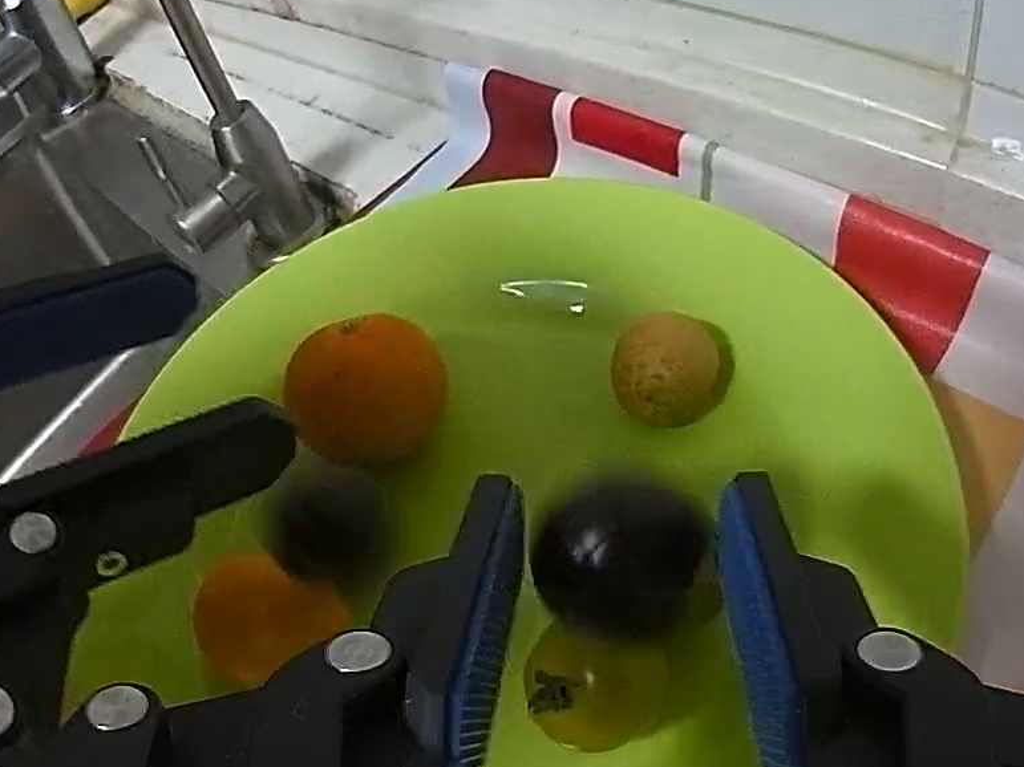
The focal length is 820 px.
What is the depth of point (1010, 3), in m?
0.170
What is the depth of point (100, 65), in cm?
43.2
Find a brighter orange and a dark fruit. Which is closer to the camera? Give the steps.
Brighter orange: at (360, 380), depth ≈ 18.2 cm
Dark fruit: at (626, 547), depth ≈ 11.8 cm
Depths: 11.8 < 18.2
Answer: dark fruit
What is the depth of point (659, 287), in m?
0.221
